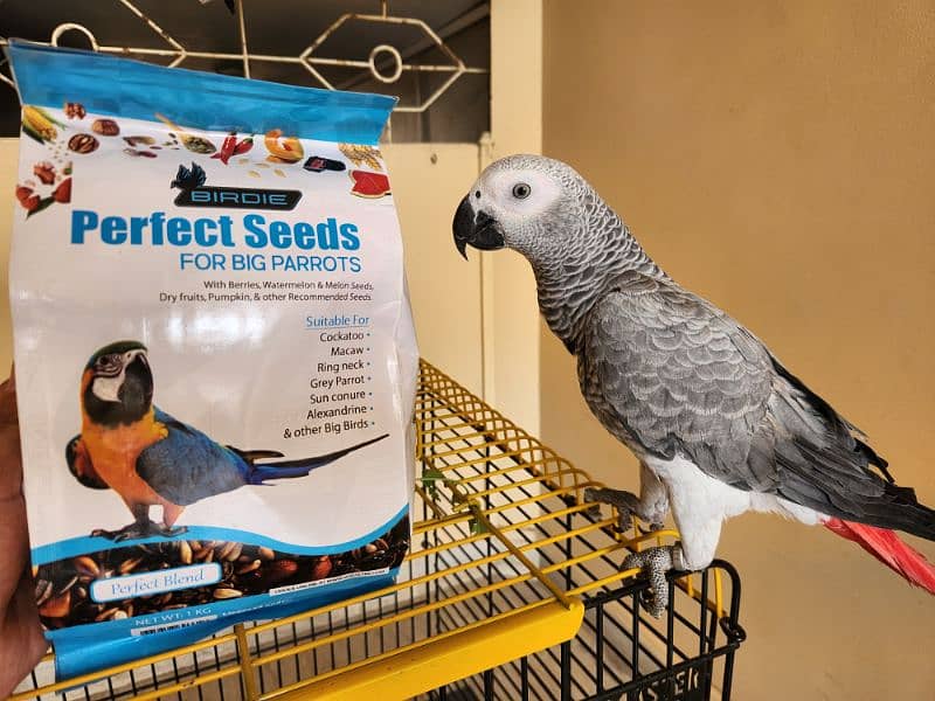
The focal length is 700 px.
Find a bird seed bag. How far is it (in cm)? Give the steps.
Position in the image: (205, 351)
Edge pixels: (186, 70), (214, 626)
Span in pixels = √((214 − 186)² + (626 − 70)²) = 557 px
Physical span ≈ 25.0 cm
Distance = focal length × physical span ÷ span in pixels = 700 × 25.0 ÷ 557 = 31.4 cm
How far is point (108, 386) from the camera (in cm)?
29.5
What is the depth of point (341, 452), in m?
0.332
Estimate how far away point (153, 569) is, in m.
0.305
